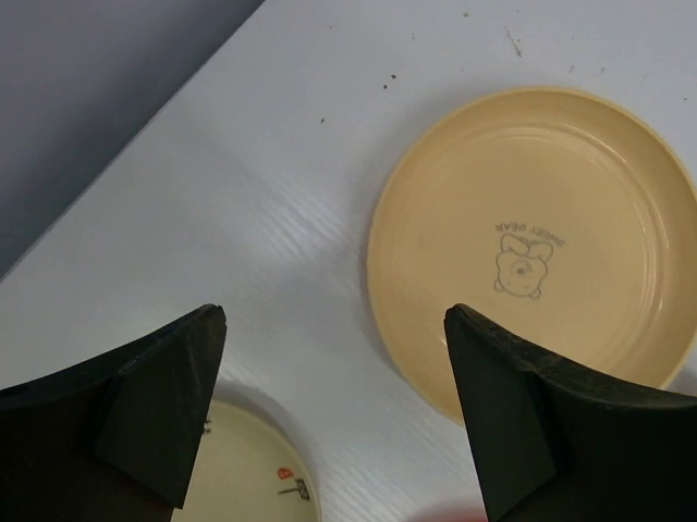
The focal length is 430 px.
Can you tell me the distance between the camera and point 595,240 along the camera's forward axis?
0.846ft

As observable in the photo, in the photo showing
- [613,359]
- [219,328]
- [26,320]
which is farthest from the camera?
[613,359]

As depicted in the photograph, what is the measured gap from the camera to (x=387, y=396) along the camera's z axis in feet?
0.81

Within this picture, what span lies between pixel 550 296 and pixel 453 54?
156 millimetres

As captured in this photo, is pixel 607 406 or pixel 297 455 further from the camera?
pixel 297 455

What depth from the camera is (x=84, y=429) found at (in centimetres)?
7.4

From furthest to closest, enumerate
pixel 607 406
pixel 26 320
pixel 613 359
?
pixel 613 359
pixel 26 320
pixel 607 406

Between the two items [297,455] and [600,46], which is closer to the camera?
[297,455]

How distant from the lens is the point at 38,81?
0.20 metres

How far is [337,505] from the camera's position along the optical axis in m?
0.24

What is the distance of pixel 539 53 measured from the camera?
257mm

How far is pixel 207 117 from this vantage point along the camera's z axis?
0.795ft

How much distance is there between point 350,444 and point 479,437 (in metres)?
0.14

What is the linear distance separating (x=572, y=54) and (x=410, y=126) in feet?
0.37

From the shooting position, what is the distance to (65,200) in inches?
9.60

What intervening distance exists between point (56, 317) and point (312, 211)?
0.15 metres

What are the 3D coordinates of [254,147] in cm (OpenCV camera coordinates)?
(-5.6, -6.9, 24.4)

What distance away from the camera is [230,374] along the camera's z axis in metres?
0.24

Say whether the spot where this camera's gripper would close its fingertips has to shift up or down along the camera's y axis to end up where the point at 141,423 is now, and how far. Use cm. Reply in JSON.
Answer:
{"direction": "down", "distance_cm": 1.8}

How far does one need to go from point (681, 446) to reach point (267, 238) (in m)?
0.22

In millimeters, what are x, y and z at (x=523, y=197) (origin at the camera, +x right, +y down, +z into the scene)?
(103, -42, 255)

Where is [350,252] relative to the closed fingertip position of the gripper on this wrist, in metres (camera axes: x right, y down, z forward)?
(0.005, -0.025, 0.098)

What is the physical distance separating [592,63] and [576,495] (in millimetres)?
275

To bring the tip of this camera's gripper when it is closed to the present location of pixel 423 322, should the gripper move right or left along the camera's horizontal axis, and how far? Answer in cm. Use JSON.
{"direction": "right", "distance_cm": 4.8}

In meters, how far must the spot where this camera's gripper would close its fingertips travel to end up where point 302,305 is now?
0.10

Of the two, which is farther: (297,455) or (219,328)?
(297,455)

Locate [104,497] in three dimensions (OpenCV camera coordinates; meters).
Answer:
(-0.047, 0.044, 0.080)
